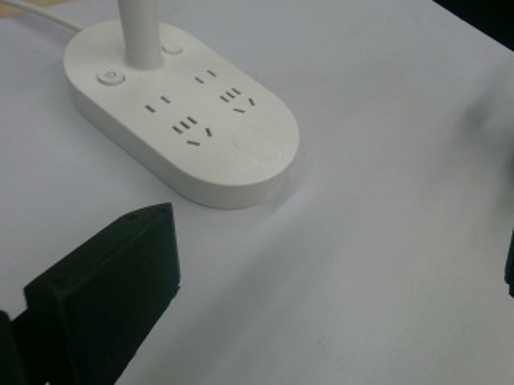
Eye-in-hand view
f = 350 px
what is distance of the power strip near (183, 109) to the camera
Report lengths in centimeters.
23.3 centimeters.
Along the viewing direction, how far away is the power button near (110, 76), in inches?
9.0 inches.
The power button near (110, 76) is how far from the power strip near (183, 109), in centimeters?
5.2 centimeters.
